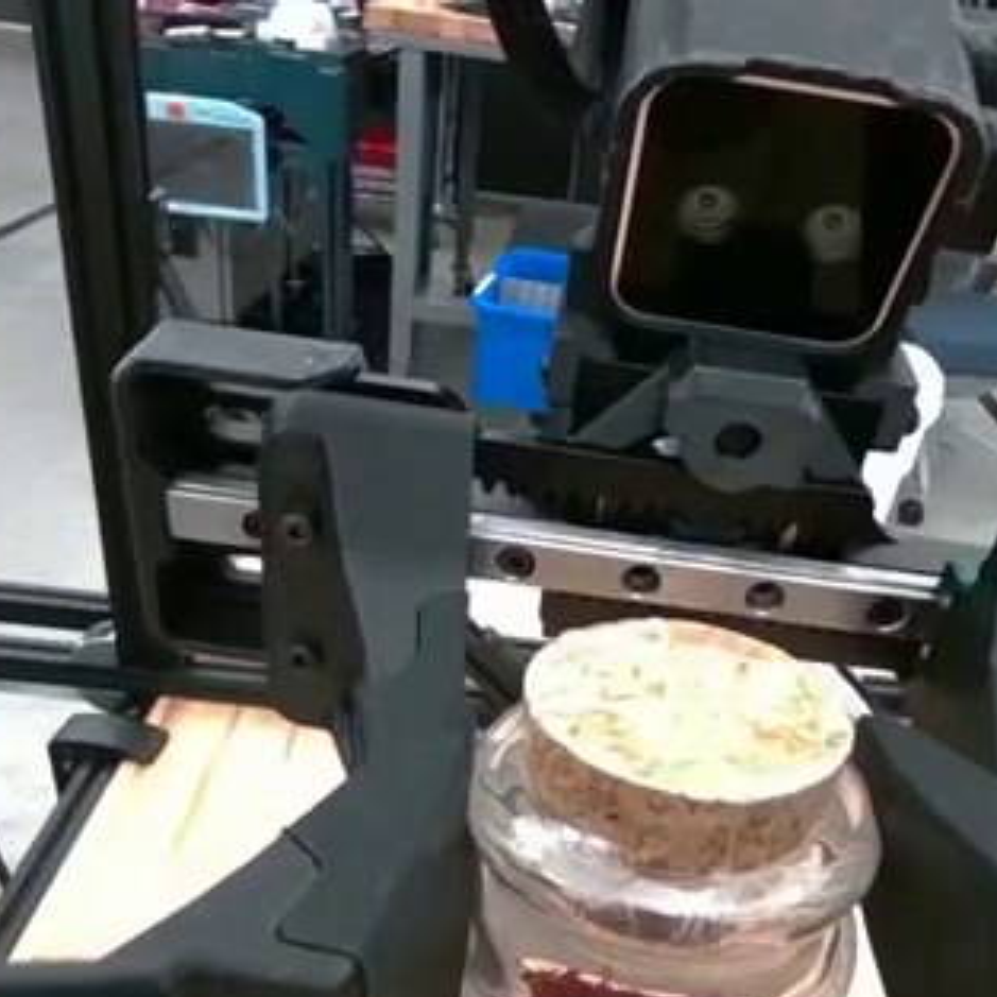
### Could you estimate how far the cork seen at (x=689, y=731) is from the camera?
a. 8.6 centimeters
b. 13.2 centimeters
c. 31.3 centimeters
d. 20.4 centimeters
a. 8.6 centimeters

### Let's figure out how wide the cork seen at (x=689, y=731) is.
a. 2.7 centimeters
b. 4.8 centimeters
a. 2.7 centimeters

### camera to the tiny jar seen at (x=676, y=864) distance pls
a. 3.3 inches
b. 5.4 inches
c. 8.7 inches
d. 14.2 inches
a. 3.3 inches

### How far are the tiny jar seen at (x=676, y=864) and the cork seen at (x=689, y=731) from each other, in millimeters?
11 millimeters

